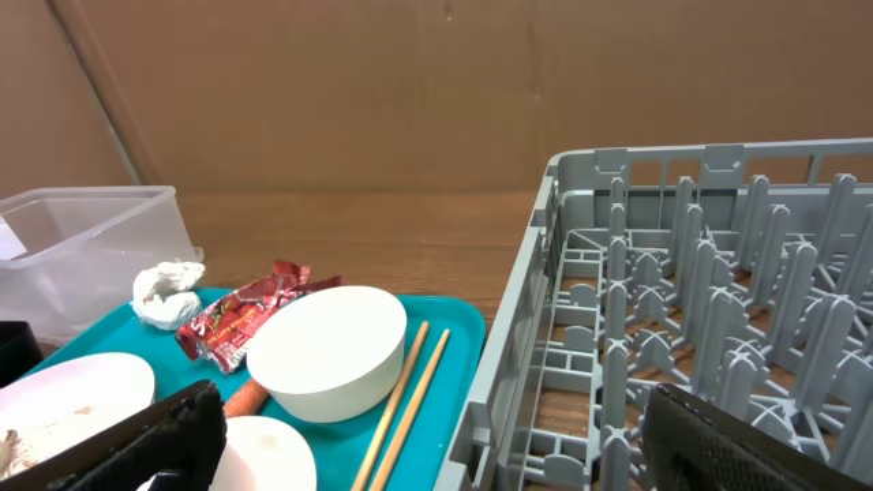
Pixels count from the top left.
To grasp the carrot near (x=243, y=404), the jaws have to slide left.
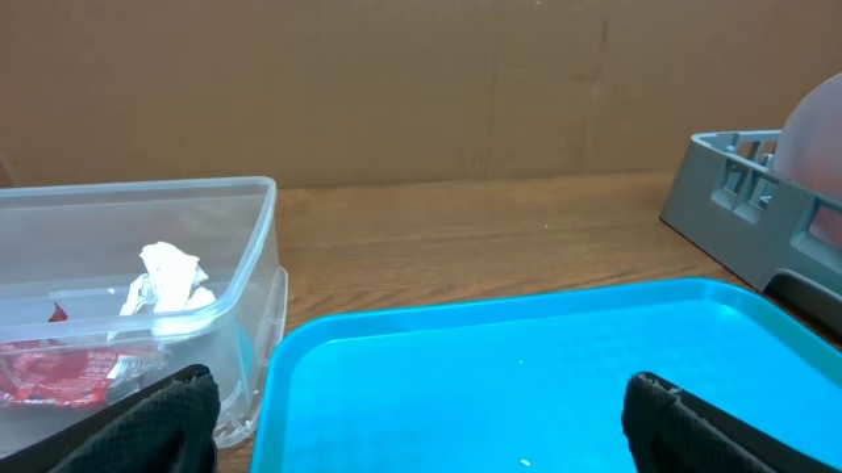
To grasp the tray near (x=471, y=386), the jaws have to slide right.
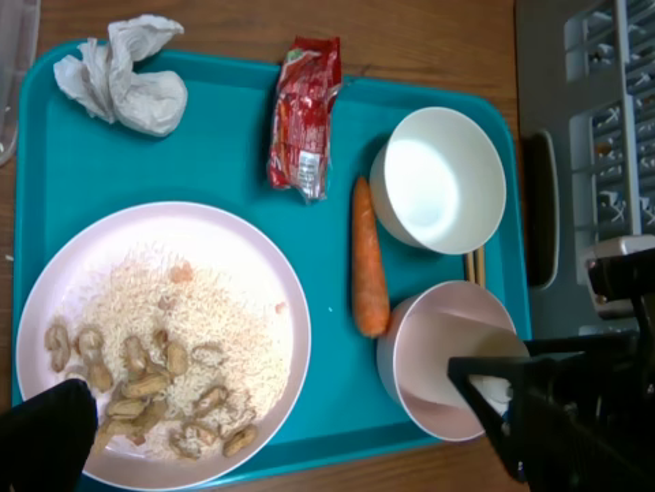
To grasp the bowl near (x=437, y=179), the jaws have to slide right.
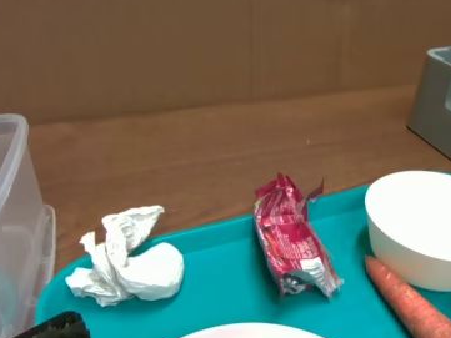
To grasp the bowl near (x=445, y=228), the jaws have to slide right.
